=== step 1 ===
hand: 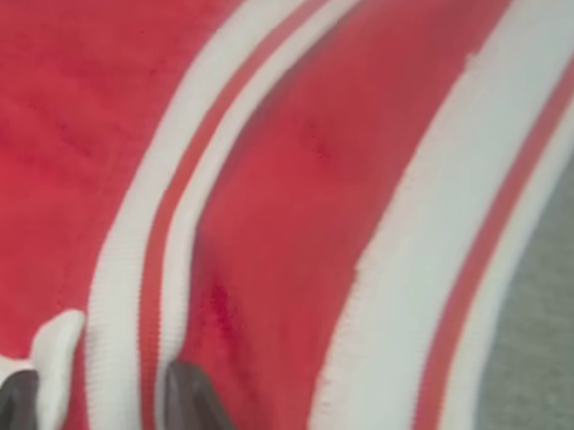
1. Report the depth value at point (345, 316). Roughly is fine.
~10 cm
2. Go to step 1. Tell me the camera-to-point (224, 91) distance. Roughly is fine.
~11 cm
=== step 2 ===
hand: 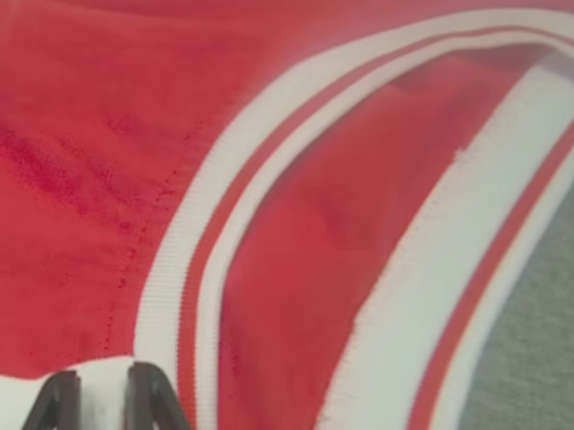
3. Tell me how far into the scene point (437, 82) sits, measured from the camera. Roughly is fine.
~15 cm
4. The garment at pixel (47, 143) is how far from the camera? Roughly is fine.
~13 cm
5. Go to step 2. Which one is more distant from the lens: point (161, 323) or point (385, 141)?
point (385, 141)
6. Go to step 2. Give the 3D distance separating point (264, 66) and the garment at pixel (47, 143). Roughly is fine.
~5 cm
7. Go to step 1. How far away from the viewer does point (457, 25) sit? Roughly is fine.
~13 cm
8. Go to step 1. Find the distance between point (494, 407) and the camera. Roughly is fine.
~9 cm
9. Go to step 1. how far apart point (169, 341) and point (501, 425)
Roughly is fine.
~5 cm
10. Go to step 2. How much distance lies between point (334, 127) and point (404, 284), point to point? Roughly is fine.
~4 cm
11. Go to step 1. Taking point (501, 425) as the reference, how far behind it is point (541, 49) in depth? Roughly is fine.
~3 cm
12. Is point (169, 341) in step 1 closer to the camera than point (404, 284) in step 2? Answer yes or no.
yes
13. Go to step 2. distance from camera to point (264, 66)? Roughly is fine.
~14 cm
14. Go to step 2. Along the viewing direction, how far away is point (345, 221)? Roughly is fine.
~13 cm
